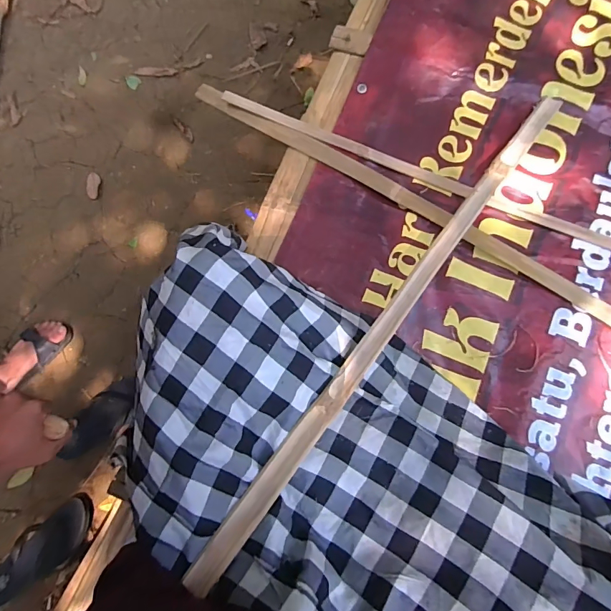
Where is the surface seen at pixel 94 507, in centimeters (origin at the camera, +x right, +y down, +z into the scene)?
(-53.4, 51.0, 105.3)

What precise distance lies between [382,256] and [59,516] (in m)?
1.029

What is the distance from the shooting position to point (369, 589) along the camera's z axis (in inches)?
19.08

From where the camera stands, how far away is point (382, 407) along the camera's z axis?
1.799 ft

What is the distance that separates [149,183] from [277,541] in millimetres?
1055

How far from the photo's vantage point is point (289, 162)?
72.7 centimetres

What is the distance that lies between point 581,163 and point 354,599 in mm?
736

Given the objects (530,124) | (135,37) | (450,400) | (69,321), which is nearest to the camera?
(450,400)

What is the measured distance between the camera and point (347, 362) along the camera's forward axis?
0.548 meters

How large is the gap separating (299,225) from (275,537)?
462 mm

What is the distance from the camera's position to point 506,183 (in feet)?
2.259

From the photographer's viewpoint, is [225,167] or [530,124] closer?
[530,124]

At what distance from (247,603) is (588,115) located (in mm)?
884

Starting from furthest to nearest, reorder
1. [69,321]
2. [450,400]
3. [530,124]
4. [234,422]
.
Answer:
[69,321]
[530,124]
[450,400]
[234,422]

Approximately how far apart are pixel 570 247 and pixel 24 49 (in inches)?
64.32

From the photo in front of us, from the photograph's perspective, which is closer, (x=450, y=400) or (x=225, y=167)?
(x=450, y=400)

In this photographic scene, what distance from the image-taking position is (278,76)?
4.088ft

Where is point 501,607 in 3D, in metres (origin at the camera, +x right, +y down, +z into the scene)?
(0.201, 0.309, 0.437)

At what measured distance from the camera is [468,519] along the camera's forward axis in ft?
1.581

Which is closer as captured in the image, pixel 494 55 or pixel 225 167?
pixel 494 55

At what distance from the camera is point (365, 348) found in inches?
21.72

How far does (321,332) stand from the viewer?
0.556m

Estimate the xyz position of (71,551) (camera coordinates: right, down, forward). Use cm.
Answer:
(-57.2, 59.9, 102.3)
